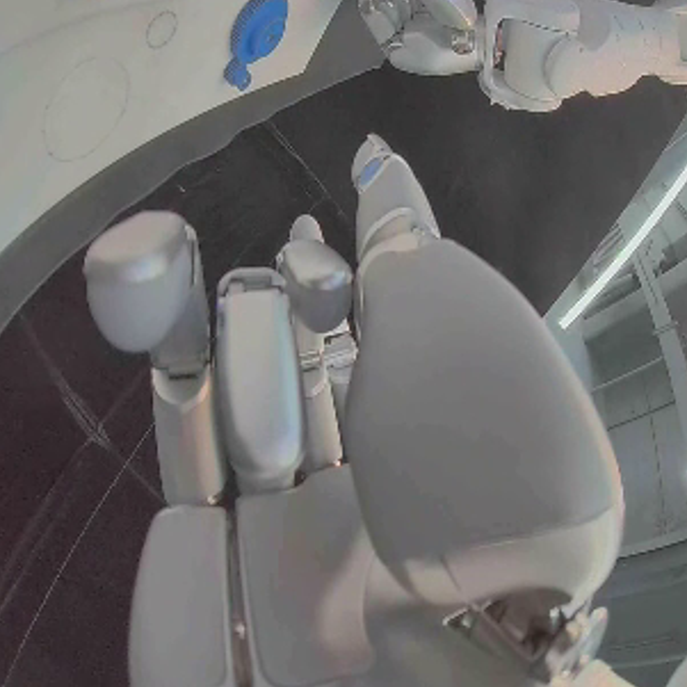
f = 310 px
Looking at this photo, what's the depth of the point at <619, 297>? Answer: Close to 218.3 cm.
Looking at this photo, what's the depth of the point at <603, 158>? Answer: Close to 76.6 cm.
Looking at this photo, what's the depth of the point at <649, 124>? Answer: Close to 65.0 cm.
